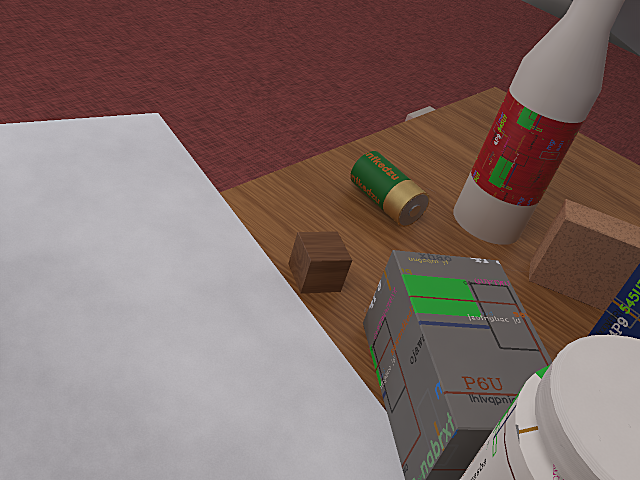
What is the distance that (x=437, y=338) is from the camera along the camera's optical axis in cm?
34.1

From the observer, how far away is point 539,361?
347 millimetres

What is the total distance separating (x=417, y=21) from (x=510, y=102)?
11.143 ft

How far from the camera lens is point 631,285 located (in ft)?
1.223

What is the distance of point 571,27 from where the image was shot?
45.3cm

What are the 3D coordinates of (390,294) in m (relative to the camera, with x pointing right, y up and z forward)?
(0.041, -0.032, 0.388)

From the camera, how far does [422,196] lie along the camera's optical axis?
515 millimetres

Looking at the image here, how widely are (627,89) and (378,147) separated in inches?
139.56

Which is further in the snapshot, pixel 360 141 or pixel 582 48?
pixel 360 141

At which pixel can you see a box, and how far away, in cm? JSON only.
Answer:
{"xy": [448, 356], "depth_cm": 33.3}

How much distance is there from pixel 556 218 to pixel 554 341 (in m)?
0.097

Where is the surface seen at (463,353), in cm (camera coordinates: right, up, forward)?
(7.3, -5.8, 33.7)

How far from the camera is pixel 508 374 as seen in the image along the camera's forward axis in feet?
1.093

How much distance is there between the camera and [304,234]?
0.440 m

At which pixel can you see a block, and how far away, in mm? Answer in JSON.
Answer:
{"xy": [319, 262], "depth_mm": 423}

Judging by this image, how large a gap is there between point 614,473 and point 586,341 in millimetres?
52

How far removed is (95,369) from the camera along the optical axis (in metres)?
0.351

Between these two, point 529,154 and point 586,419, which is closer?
point 586,419
